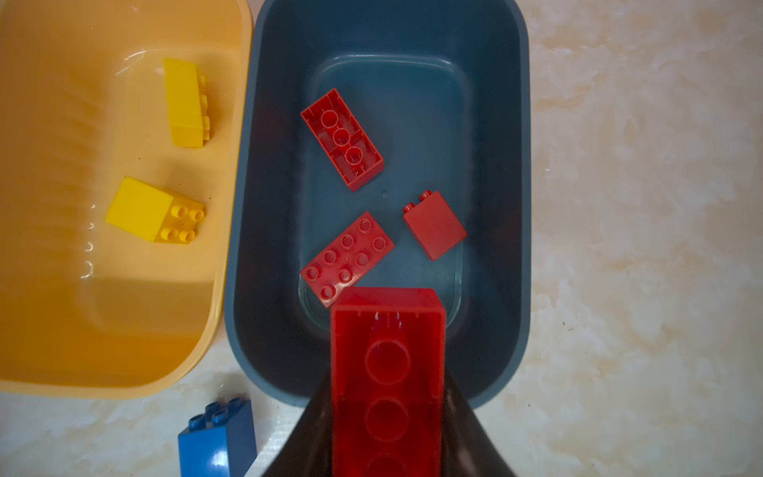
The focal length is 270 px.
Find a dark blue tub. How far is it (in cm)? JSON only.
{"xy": [425, 66], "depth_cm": 22.0}
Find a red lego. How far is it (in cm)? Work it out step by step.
Position in the image: (353, 154)
Endpoints: (326, 152), (361, 128)
Apparent size = sqrt((361 - 326)**2 + (152 - 128)**2) = 42 px
True size ~ 3.2 cm
Distance from the camera = focal length * true size / apparent size = 270 * 3.2 / 42 = 20.6 cm
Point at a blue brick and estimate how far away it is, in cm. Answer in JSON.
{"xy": [215, 443], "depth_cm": 16.9}
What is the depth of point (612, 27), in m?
0.227
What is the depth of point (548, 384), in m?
0.199
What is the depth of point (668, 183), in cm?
21.3
